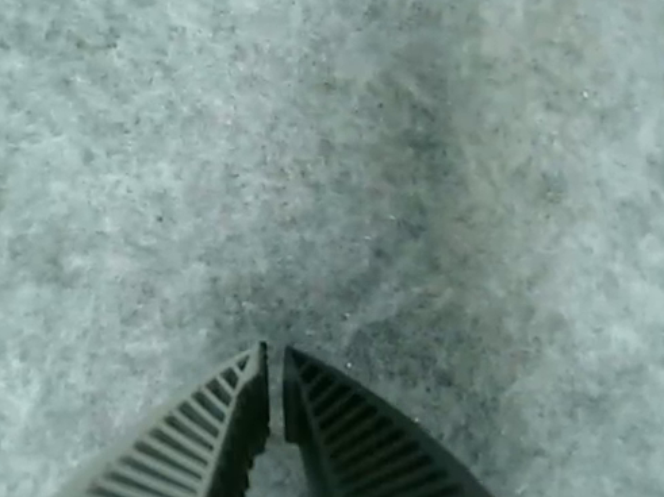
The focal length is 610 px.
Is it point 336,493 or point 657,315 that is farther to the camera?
point 657,315

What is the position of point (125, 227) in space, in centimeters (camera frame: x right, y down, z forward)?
(-5.1, -0.5, 15.0)

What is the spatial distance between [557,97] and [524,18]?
25 mm

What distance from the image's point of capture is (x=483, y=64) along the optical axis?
0.576 feet

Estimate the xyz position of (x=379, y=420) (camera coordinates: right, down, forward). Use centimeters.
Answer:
(0.8, 2.9, 10.4)

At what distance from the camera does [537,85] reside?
7.02 inches

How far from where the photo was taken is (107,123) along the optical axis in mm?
152

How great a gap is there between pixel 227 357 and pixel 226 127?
0.193ft

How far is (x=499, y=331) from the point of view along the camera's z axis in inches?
6.77

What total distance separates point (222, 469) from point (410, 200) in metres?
0.095

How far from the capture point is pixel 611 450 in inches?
6.94

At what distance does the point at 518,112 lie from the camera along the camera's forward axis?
177mm

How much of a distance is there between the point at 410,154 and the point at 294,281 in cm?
4.7

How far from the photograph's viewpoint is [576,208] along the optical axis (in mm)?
179

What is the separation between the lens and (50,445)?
0.143m

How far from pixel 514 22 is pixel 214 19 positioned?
85 millimetres

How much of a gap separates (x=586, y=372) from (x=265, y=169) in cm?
10.6

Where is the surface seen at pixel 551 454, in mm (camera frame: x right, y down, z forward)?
(60, 57, 173)

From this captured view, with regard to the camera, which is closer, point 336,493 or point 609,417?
point 336,493

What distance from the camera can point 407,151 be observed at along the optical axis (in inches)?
6.64
